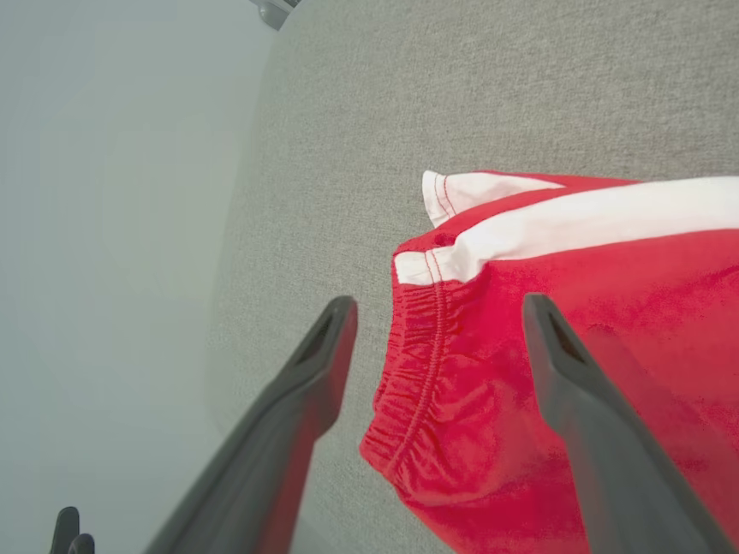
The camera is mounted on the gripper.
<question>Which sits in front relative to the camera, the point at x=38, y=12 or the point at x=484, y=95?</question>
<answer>The point at x=484, y=95</answer>
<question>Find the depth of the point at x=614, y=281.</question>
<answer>Approximately 12.9 centimeters</answer>
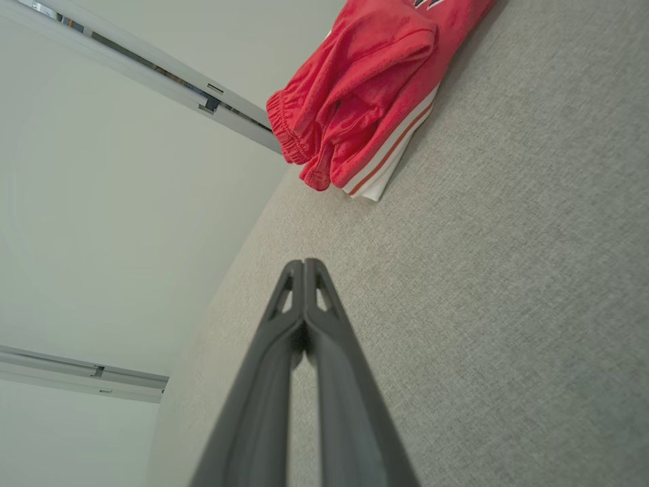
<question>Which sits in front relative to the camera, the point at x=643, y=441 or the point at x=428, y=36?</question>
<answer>The point at x=643, y=441</answer>
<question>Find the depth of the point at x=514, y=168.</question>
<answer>Approximately 18.5 centimeters</answer>
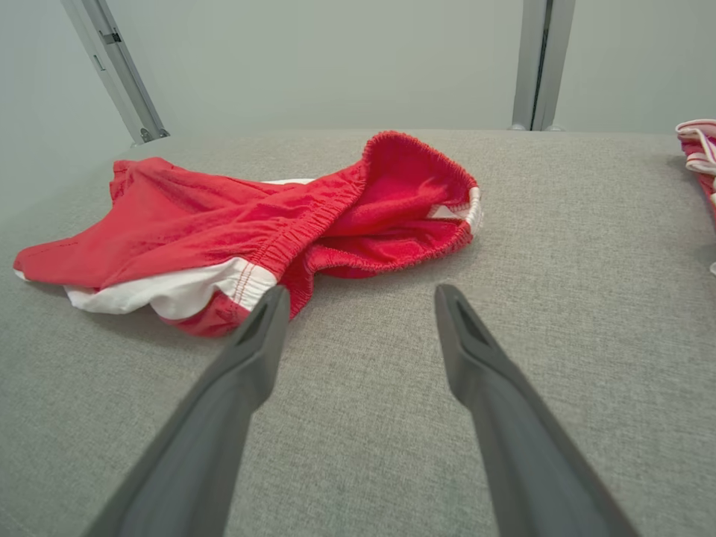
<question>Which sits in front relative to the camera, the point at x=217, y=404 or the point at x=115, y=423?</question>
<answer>The point at x=217, y=404</answer>
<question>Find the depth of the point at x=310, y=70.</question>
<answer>Approximately 80.0 centimeters</answer>
